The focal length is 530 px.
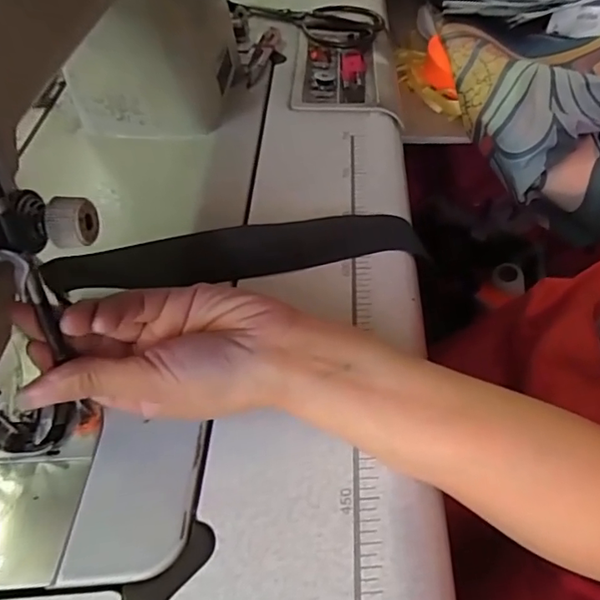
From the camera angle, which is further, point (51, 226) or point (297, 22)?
point (297, 22)

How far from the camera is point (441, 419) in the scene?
0.811 ft

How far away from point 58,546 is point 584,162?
68.9cm

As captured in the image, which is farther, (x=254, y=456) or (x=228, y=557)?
(x=254, y=456)

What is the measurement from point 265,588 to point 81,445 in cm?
11.9

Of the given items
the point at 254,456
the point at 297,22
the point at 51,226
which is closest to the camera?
the point at 51,226

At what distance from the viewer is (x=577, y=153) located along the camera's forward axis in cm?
65.4

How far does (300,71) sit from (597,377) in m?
0.388

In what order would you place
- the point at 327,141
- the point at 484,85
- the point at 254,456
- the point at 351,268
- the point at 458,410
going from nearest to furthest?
the point at 458,410, the point at 254,456, the point at 351,268, the point at 327,141, the point at 484,85

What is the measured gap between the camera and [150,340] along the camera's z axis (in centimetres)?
28.2

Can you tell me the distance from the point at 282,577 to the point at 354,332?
0.377 feet

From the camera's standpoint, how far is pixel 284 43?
0.560 metres

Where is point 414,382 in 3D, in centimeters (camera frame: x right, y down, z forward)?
(5.9, 4.0, 25.7)

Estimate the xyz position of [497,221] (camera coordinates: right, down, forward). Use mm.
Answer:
(461, -183, 1139)

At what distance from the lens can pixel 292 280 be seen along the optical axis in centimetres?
35.7

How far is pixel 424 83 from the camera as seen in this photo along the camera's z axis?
0.768 m

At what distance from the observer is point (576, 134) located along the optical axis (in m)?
0.621

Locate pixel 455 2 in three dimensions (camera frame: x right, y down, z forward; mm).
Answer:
(230, -435, 723)

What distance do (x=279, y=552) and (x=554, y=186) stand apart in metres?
0.592

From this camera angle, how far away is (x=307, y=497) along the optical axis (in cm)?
26.9

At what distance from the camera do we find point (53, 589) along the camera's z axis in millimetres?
262

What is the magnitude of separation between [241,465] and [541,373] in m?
0.276

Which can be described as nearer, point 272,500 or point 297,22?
point 272,500
